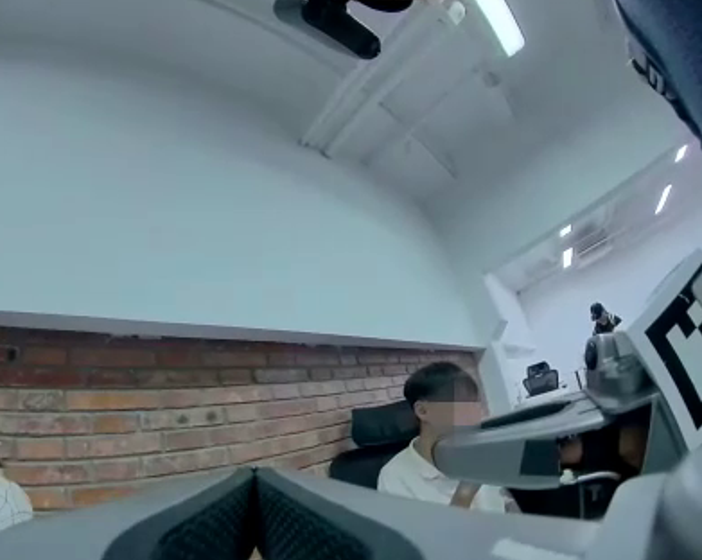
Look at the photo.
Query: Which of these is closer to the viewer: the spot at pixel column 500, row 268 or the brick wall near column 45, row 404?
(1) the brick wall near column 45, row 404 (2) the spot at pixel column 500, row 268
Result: (1)
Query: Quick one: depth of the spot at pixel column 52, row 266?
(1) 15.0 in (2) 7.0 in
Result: (1)
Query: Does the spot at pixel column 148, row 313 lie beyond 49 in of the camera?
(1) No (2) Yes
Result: (1)
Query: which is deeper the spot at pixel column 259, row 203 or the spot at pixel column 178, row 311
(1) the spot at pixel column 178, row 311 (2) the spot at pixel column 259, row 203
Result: (2)
